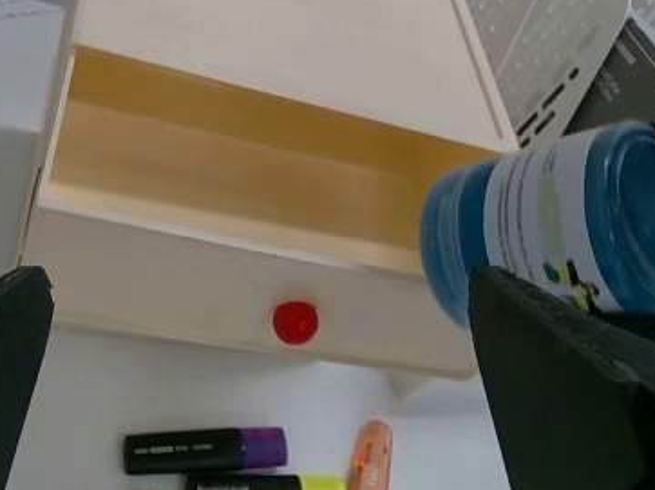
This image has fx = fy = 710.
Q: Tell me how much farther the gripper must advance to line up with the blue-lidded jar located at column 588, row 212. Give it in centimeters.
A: Around 4.2cm forward.
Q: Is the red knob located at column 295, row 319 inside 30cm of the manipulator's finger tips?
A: Yes.
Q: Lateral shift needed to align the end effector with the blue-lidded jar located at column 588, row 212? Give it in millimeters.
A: 93mm to the right.
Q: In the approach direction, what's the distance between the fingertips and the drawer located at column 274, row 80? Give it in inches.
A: Approx. 6.4in.
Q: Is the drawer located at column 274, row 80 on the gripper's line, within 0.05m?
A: No.
